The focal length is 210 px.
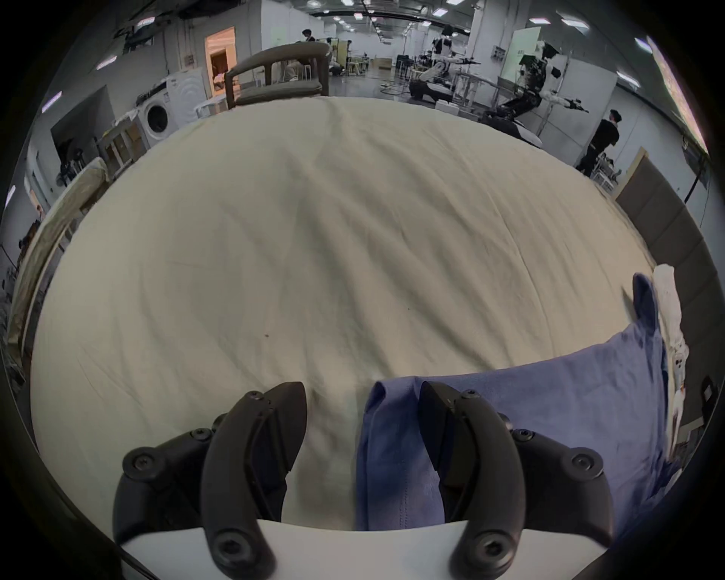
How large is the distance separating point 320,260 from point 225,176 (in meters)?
0.195

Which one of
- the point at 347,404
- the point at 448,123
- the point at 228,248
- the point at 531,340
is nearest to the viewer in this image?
the point at 347,404

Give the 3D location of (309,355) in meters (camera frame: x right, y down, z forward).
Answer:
(-0.031, 0.038, 0.117)

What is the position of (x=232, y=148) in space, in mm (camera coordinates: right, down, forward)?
(-211, -232, 255)

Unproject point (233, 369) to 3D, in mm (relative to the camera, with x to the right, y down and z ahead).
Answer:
(-78, 48, 108)

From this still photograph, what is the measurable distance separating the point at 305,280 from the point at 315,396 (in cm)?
7.5

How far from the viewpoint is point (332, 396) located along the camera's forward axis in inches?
4.21

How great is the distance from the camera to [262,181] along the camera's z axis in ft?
0.655

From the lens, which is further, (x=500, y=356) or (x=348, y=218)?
(x=348, y=218)

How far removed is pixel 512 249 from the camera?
174mm

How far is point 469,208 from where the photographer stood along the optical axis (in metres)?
0.197

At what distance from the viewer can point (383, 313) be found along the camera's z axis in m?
0.133

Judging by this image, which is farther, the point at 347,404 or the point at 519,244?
the point at 519,244

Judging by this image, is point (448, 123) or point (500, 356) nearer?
point (500, 356)

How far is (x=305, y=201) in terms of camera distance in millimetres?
182

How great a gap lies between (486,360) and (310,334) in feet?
0.374

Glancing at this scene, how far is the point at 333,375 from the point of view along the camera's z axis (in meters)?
0.113

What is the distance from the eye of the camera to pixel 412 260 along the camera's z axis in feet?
0.510

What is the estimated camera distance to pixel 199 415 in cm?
9.1

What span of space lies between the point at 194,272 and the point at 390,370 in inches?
6.52

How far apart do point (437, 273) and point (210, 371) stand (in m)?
0.169

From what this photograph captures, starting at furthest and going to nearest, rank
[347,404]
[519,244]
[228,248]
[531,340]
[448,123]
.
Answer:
[448,123] > [519,244] > [228,248] > [531,340] > [347,404]

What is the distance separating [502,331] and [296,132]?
1.259 ft
